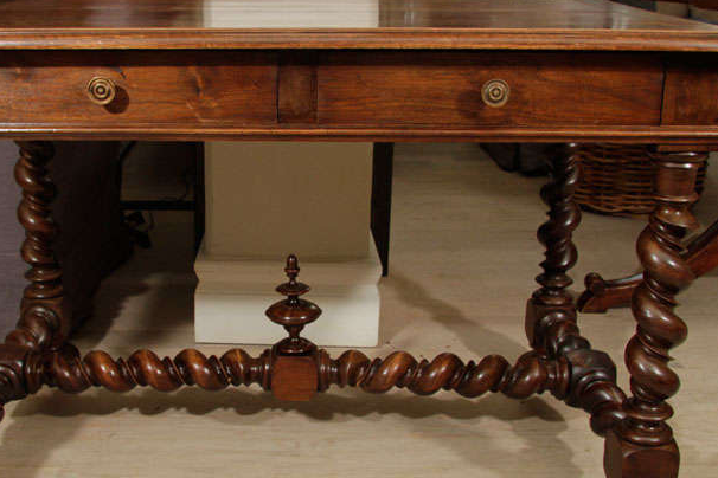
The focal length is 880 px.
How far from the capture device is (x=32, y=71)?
40.7 inches

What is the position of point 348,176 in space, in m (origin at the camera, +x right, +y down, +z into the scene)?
(-0.02, -0.12, 1.76)

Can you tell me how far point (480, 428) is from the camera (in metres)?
1.53

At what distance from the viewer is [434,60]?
1.07m

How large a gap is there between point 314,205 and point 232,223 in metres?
0.17

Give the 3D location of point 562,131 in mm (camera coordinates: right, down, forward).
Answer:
(248, -132, 1104)

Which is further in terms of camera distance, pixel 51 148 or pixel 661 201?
pixel 51 148

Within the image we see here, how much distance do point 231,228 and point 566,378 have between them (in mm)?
724

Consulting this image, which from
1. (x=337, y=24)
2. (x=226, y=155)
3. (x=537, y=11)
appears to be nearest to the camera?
(x=337, y=24)

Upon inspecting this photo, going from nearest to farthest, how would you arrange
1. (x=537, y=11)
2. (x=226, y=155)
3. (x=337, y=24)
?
(x=337, y=24) → (x=537, y=11) → (x=226, y=155)

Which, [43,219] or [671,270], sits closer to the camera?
[671,270]

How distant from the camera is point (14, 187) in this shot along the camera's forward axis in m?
1.63

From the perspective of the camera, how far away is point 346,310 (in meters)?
1.79

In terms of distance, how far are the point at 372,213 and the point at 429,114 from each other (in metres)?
1.01

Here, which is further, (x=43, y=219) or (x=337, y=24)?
(x=43, y=219)

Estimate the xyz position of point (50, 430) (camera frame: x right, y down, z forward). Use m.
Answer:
(-0.52, 0.32, 1.43)

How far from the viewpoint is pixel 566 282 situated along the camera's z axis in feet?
5.44

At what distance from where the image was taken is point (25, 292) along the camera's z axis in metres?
1.54

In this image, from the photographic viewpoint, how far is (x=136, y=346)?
1.75 metres

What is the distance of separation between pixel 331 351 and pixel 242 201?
0.35m

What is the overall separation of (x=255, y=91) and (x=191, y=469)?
0.63m

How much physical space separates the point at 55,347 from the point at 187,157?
1.63 m

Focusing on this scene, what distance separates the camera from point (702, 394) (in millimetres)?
1672
